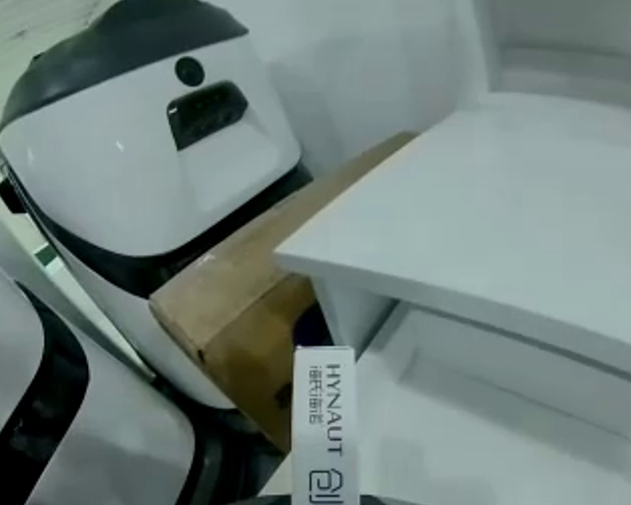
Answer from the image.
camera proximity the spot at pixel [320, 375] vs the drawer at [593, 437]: spot at pixel [320, 375]
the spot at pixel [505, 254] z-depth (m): 0.129
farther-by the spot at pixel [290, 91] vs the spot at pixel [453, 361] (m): 0.572
